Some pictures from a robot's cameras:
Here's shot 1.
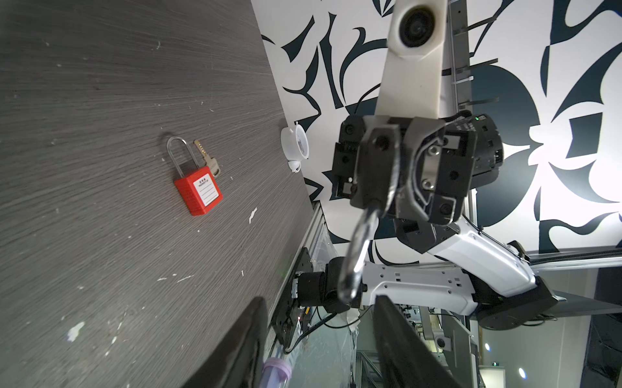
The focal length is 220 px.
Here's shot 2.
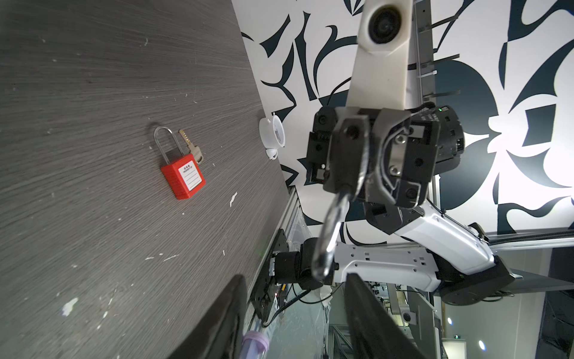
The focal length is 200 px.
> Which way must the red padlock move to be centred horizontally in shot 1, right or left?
Right.
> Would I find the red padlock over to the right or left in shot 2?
Left.
